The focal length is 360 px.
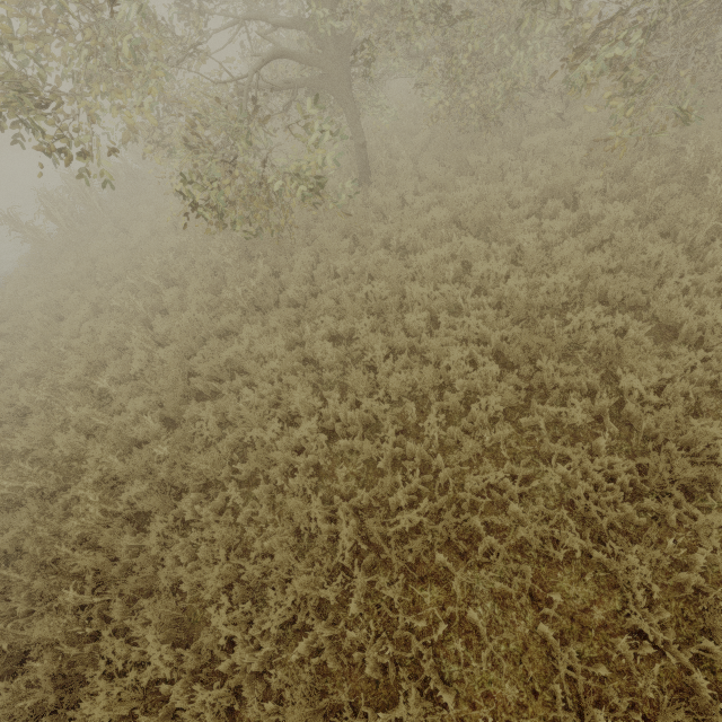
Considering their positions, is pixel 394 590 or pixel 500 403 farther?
pixel 500 403

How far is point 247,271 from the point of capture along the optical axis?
30.9ft

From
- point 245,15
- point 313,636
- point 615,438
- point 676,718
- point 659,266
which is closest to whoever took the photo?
point 676,718

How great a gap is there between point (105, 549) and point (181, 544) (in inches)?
51.6

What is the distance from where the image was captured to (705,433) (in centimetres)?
438

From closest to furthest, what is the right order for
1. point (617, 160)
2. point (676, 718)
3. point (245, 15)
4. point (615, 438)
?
point (676, 718), point (615, 438), point (617, 160), point (245, 15)

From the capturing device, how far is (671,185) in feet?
23.1

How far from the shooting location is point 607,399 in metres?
4.86

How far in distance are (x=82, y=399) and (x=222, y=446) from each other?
401 centimetres

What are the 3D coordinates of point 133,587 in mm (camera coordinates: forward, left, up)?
(5117, 3222, -3206)

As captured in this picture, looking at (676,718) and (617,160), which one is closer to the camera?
(676,718)

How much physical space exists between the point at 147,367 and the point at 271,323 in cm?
319

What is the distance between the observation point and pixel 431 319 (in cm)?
715

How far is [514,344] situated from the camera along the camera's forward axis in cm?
596

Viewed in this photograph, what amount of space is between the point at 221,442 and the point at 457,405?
4110 millimetres

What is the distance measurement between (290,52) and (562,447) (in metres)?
9.14

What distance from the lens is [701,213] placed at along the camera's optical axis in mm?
6617

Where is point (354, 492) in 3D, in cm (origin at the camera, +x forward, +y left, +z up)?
(551, 9, -201)

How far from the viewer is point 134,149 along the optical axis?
1596 cm

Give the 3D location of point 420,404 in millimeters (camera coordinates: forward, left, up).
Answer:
(6102, -1001, -734)

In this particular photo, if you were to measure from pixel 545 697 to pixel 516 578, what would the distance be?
1.06m

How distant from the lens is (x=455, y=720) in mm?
3676

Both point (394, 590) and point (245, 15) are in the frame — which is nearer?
point (394, 590)
